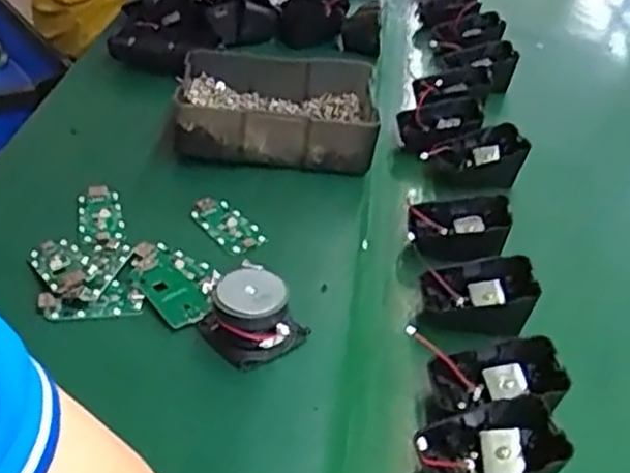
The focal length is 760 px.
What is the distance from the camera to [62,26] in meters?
1.312

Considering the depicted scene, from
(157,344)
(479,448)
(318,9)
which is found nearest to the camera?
(479,448)

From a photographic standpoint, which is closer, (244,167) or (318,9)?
(244,167)

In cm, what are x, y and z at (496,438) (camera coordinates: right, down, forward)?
(9.2, 10.4, 38.8)

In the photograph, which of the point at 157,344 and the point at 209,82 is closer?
the point at 157,344

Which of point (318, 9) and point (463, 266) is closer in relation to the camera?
point (463, 266)

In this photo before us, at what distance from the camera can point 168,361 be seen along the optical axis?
0.438 m

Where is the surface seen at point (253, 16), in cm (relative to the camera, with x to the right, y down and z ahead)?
(-6.7, -23.0, 82.5)

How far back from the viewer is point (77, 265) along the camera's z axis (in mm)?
482

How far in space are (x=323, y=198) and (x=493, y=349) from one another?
0.686 ft

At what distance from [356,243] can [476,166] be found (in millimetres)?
132

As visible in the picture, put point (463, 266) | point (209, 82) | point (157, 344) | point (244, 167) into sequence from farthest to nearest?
point (209, 82), point (244, 167), point (463, 266), point (157, 344)

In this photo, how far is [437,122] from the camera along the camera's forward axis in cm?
67.0

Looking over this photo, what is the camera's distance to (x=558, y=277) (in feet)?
3.648

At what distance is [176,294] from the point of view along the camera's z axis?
1.543ft

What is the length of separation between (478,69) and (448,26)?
0.179 metres

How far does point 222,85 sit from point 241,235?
0.195 meters

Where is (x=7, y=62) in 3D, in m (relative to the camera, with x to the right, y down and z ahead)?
(-0.447, -0.250, 1.096)

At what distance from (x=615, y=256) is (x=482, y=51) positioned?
426mm

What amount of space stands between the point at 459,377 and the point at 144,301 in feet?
0.644

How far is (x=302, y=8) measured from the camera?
2.753ft

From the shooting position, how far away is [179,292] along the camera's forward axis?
474mm

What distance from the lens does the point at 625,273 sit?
3.347 feet
